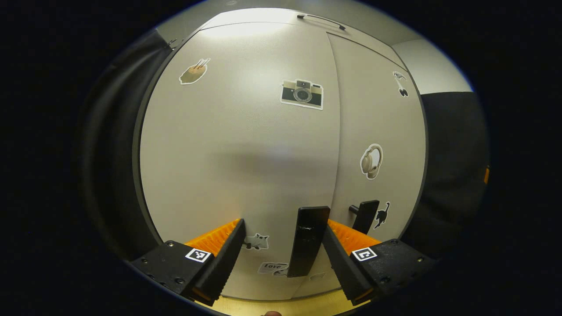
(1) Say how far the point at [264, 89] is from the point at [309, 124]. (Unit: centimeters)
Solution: 7.4
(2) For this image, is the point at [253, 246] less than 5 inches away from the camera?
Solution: No.
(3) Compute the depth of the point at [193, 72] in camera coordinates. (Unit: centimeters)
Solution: 13.5
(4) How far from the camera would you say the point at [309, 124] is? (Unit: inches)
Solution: 6.2
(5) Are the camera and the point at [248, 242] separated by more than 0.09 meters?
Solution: Yes.
